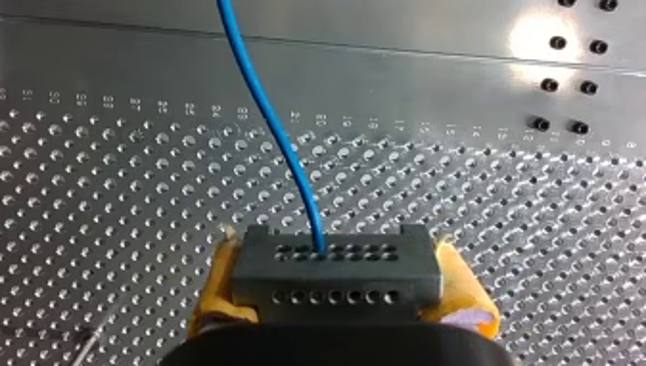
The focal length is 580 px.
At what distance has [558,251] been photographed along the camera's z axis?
47.3 cm

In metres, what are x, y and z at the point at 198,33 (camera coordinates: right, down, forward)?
(-0.091, -0.109, 0.423)

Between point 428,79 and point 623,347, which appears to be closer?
point 428,79

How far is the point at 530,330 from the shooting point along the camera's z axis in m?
0.496

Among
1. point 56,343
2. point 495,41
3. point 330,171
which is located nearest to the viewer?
point 495,41

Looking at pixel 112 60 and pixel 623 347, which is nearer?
pixel 112 60

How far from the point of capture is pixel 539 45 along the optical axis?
1.383 feet

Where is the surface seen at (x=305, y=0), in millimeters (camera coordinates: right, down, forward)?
(-12, -130, 412)

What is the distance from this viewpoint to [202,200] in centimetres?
45.9

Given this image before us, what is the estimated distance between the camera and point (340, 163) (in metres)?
0.449

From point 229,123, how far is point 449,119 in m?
0.168

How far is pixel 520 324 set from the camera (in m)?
0.496

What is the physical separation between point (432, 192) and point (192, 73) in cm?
20.6

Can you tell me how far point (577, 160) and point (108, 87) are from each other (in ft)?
1.188

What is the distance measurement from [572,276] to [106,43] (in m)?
0.410

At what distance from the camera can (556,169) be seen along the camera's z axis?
0.451m

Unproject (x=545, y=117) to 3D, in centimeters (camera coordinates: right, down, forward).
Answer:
(16.9, -5.0, 43.8)

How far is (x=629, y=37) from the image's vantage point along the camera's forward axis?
1.377ft

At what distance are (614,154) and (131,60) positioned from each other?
1.224 ft

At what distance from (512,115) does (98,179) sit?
323 millimetres

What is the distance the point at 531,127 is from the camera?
1.445ft

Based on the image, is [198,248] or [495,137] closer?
[495,137]

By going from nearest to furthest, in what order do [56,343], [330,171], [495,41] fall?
[495,41], [330,171], [56,343]
